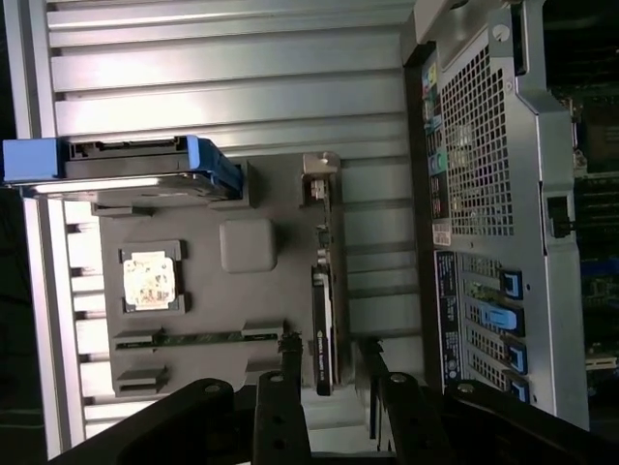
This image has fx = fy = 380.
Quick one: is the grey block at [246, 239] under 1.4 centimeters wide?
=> No.
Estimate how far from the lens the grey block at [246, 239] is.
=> It's 20.1 centimeters away.
